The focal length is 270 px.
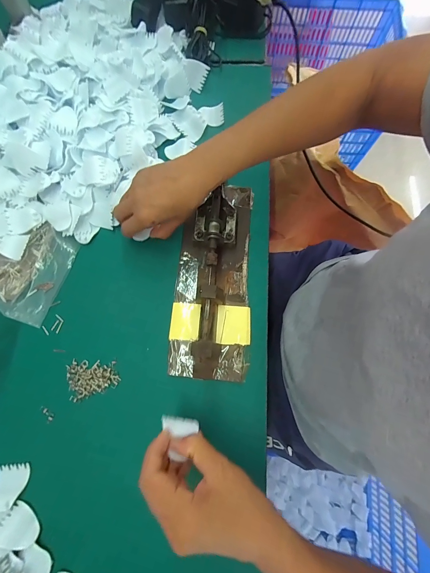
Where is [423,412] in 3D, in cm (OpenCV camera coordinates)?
(15.0, 9.0, 19.7)

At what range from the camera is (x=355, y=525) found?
0.873 meters

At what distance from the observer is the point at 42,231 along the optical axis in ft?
1.319

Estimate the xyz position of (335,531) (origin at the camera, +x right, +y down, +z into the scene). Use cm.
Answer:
(37.9, 77.0, 86.0)

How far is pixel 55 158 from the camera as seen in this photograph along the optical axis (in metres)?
0.401

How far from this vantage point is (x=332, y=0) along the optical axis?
97.1 cm

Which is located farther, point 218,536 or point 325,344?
point 325,344

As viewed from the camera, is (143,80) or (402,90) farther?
(143,80)

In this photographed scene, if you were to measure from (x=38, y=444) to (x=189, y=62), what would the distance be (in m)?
0.600

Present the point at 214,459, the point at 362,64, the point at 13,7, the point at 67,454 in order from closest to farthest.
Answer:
the point at 214,459 < the point at 362,64 < the point at 67,454 < the point at 13,7

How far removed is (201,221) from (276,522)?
0.336 m

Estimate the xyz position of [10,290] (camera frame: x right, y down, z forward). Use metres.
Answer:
(-0.290, 0.005, 0.389)

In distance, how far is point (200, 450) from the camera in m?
0.255

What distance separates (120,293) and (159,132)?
0.262 meters

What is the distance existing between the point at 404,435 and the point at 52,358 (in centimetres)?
41.1

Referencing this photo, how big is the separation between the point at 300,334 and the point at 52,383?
371 mm

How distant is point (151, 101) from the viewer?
0.434 metres

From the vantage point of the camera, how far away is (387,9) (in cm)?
100.3

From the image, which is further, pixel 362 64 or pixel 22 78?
pixel 22 78

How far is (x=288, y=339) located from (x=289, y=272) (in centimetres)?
14.9

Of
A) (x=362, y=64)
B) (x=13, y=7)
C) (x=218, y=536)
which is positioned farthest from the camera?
(x=13, y=7)

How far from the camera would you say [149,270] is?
0.440 m

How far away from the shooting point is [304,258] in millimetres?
564
